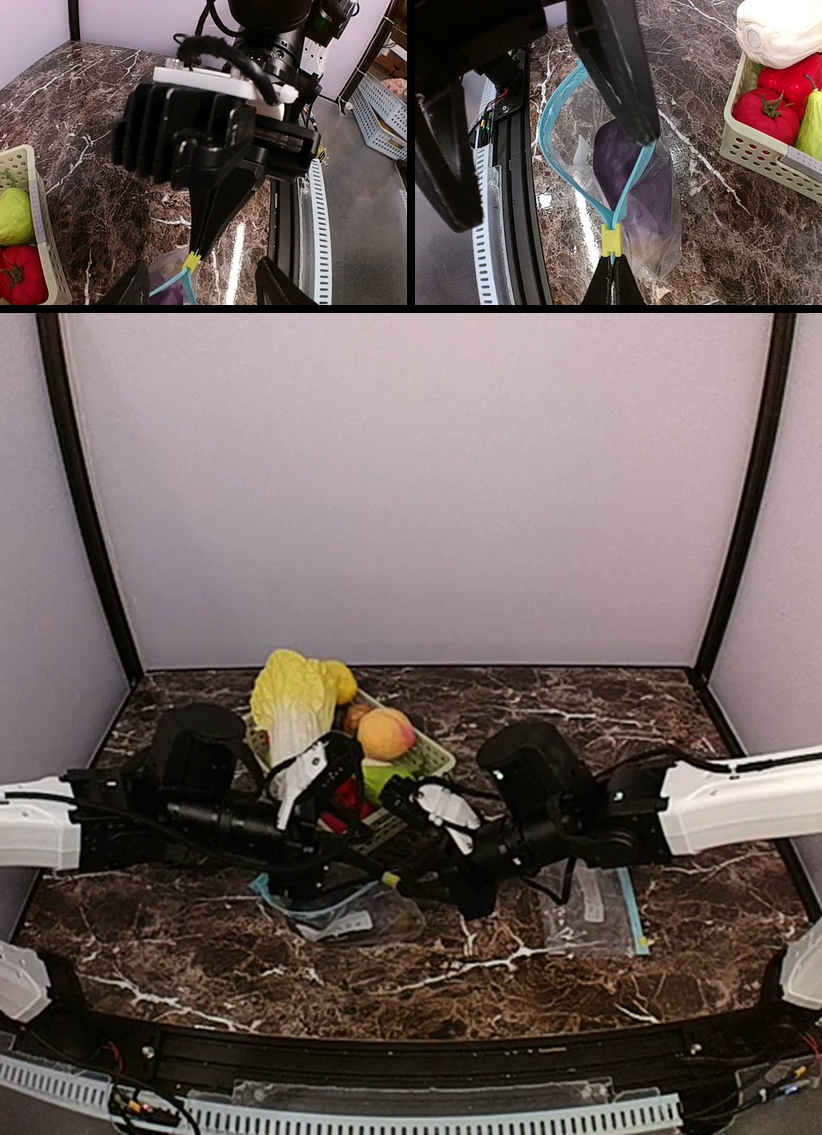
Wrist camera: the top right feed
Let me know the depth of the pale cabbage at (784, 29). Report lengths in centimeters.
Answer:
12.6 centimeters
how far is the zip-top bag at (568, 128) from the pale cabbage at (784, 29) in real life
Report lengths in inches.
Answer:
11.4 inches
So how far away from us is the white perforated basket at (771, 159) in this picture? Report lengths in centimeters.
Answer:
17.2 centimeters
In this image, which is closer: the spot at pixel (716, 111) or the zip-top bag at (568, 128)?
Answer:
the spot at pixel (716, 111)
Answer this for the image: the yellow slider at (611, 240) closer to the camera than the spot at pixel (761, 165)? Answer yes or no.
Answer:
yes
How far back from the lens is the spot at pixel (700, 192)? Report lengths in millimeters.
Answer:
225 millimeters
